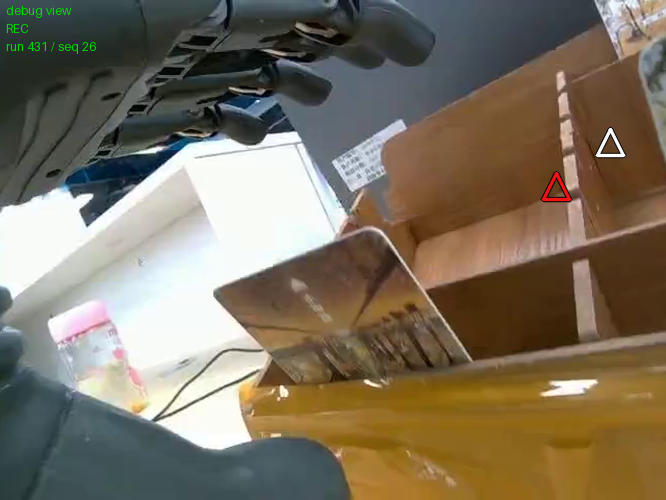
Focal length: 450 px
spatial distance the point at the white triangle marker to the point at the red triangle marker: 4 centimeters
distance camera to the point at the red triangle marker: 21 centimeters
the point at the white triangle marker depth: 18 centimeters
